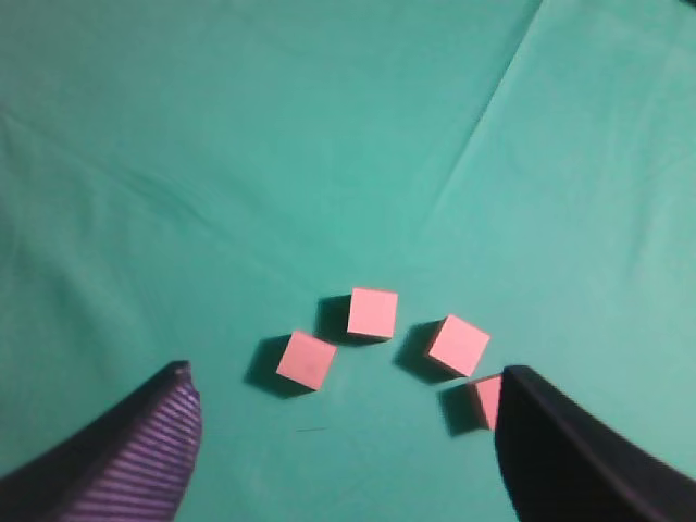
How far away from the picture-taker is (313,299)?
39.2 cm

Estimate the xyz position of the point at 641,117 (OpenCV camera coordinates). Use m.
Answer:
(0.238, -0.101, 0.441)

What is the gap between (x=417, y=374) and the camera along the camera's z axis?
15.00 inches

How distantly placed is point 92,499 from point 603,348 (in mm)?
388

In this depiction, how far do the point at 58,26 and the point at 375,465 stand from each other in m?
0.435

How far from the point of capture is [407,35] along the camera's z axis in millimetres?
456

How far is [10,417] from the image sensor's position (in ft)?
1.206

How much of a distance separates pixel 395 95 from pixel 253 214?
0.153 metres

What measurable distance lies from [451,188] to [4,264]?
0.341 m

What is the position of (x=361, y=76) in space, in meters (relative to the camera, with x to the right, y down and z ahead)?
(0.009, -0.137, 0.445)

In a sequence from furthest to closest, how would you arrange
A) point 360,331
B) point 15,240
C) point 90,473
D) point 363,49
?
1. point 363,49
2. point 15,240
3. point 360,331
4. point 90,473

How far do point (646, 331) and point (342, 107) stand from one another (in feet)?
0.944

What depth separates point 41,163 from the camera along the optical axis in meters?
0.420

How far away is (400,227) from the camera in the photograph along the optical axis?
0.410m

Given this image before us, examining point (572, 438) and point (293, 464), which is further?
point (293, 464)

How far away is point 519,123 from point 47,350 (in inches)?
15.60

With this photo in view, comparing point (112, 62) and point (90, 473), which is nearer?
point (90, 473)

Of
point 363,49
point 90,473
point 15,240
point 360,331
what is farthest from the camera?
point 363,49

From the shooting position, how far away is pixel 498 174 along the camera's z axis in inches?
16.73

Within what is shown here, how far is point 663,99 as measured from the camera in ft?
1.465

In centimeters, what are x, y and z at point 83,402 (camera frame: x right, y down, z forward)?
(-18.3, 11.1, 36.9)

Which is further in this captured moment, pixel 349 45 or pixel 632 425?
pixel 349 45

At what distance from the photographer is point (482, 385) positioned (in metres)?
0.353
